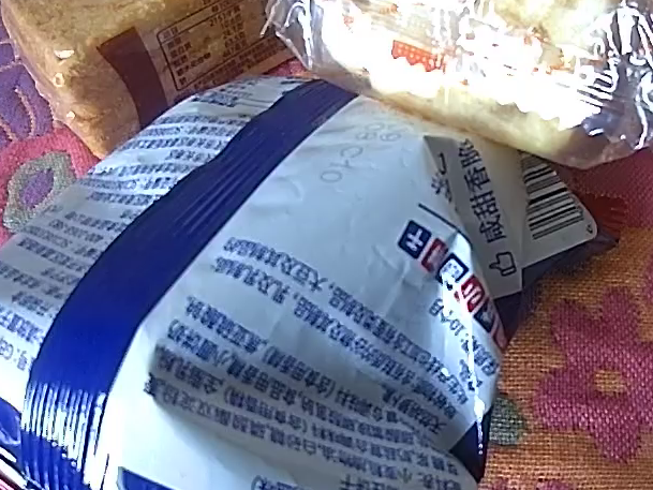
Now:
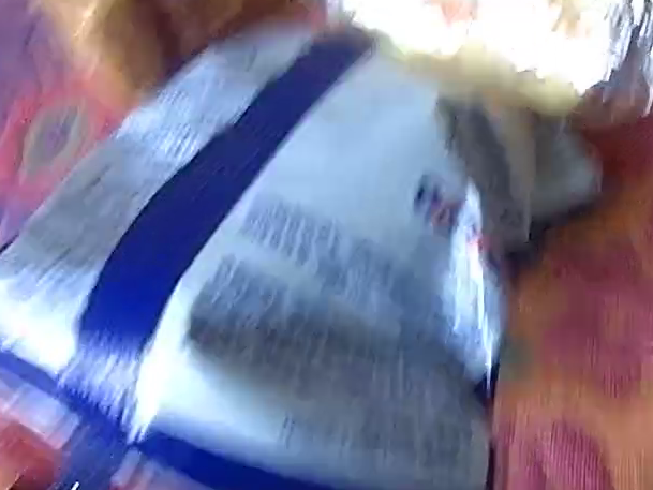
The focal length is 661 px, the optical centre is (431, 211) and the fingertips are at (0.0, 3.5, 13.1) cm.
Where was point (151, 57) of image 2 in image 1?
[133, 101]
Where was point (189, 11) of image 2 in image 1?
[171, 54]
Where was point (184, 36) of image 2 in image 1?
[168, 80]
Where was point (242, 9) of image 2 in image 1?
[226, 52]
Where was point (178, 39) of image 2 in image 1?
[162, 82]
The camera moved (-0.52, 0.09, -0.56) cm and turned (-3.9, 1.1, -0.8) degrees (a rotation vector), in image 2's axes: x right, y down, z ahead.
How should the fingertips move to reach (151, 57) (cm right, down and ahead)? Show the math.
Same point in image 1: (133, 101)
Lens distortion: large, but it has little effect on this depth
Corrected for the turn = (133, 101) rotated by (3.9, -1.1, 0.8) degrees = (115, 49)
Shift in x = 115 - 151 = -36 px
Pixels from centre = 115 - 431 = -316 px
Depth = (focal length * move right - pixels from centre * move ahead) / shift = (661 * (-0.52) - (-316) * (-0.56)) / (-36) = (-343.72 - 176.96) / (-36) = -520.68 / (-36) = 14.5 cm
Right of the camera ≈ -6.7 cm
Down from the camera ≈ -3.7 cm
Offset = (right, down, depth) - fingertips = (-6.7, -3.7, 14.5) - (0.0, 3.5, 13.1) = (-6.7, -7.2, 1.4) cm
Between the fingers? no
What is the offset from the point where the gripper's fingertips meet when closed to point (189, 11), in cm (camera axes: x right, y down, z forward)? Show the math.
Same point in image 1: (171, 54)
Lens distortion: large, but it has little effect on this depth
Corrected for the turn = (171, 54) rotated by (3.9, -1.1, 0.8) degrees = (154, 0)
Shift in x = 154 - 189 = -35 px
Pixels from centre = 154 - 431 = -277 px
Depth = (focal length * move right - pixels from centre * move ahead) / shift = (661 * (-0.52) - (-277) * (-0.56)) / (-35) = (-343.72 - 155.12) / (-35) = -498.84 / (-35) = 14.3 cm
Right of the camera ≈ -5.7 cm
Down from the camera ≈ -4.7 cm
Offset = (right, down, depth) - fingertips = (-5.7, -4.7, 14.3) - (0.0, 3.5, 13.1) = (-5.7, -8.2, 1.2) cm
Between the fingers? no
